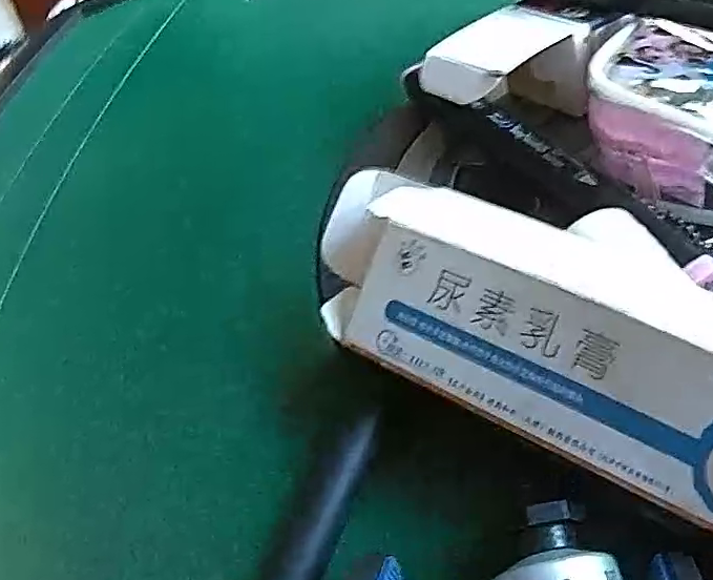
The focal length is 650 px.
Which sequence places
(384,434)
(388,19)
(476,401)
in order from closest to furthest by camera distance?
(476,401)
(384,434)
(388,19)

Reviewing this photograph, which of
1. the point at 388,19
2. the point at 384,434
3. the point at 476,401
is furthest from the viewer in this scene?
the point at 388,19

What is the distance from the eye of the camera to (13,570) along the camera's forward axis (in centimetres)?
15.5

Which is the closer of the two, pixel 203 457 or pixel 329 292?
pixel 203 457

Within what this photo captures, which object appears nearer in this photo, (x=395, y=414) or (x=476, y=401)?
(x=476, y=401)

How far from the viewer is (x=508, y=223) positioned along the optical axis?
0.134 m

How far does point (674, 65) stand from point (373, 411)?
5.08 inches

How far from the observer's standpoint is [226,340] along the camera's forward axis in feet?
0.609

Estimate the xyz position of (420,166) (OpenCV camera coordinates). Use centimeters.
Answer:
(2.0, -4.2, 21.5)

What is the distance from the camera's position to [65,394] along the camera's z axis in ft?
0.633

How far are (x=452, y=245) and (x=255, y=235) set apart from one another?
98mm

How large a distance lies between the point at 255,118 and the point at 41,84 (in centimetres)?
25.8

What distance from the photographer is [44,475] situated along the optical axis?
0.173m

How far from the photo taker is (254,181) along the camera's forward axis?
238 millimetres

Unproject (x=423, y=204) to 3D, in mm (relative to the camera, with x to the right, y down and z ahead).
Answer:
(15, -20, 146)

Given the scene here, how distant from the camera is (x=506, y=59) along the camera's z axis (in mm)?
185

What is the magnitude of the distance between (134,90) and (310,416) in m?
0.262

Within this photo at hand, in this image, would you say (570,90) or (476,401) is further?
(570,90)

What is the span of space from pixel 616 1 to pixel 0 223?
0.942 ft

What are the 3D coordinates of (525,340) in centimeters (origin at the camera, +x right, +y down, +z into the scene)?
(3.2, 1.0, 12.0)

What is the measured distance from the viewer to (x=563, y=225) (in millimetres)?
173

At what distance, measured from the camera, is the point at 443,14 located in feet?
0.999

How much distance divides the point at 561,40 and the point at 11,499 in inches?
8.66
